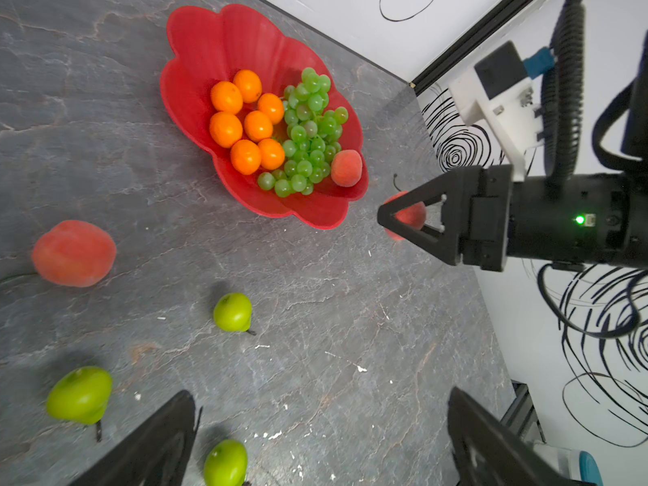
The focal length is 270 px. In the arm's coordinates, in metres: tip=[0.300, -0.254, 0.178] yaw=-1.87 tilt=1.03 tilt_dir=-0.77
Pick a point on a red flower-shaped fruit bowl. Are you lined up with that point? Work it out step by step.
Red flower-shaped fruit bowl: at (205, 45)
Going straight down, the gripper lands at: (188, 386)
Gap right in the image: about -0.047 m (measured parallel to the ground, though from here the point appears right of the landing spot)
Gap up in the image: about 0.302 m
Image right, in the arm's axes = (cos(yaw), sin(yaw)) = (cos(-1.87), sin(-1.87)) = (-0.295, -0.956)
Image up, in the arm's axes = (-sin(yaw), cos(yaw)) = (0.956, -0.295)
Move = gap right * image right + gap up * image up = -0.047 * (-0.295, -0.956) + 0.302 * (0.956, -0.295) = (0.303, -0.044) m
New position = tip + move = (0.300, -0.254) + (0.303, -0.044) = (0.603, -0.298) m
Length of the move = sqrt(0.303^2 + (-0.044)^2) = 0.306 m
Lined up (within 0.02 m)? 0.306 >= 0.02, so no
